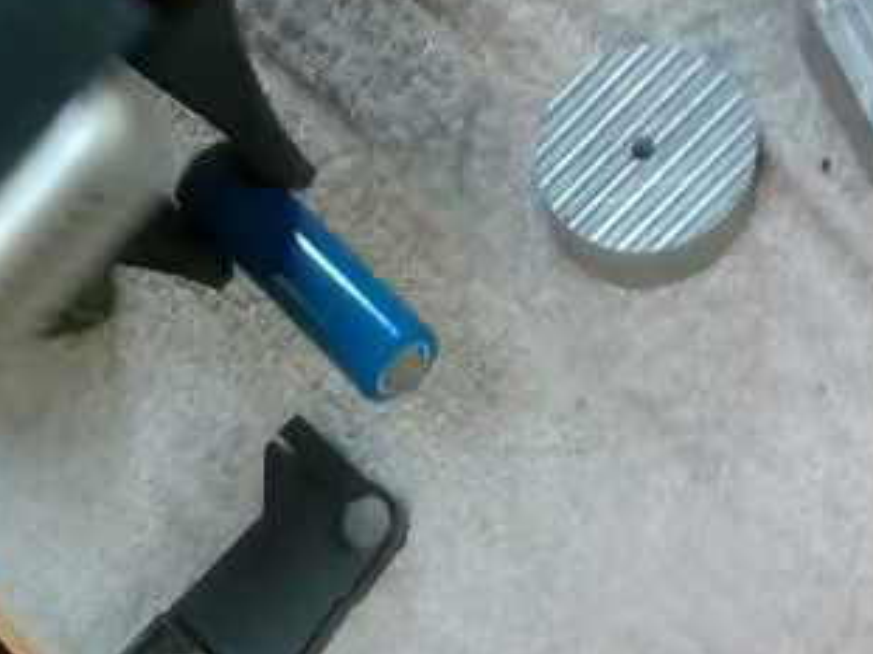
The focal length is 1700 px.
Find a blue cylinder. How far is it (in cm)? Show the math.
Pixel: (360, 324)
Opposite edges: (192, 163), (420, 380)
Size in the image = √((420 - 192)² + (380 - 163)²) = 315 px
Real size ≈ 6.2 cm
Distance = focal length × real size / size in the image = 1700 × 6.2 / 315 = 33.5 cm
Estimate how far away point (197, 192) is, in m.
0.332
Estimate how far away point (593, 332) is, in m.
0.414
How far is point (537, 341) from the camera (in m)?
0.417
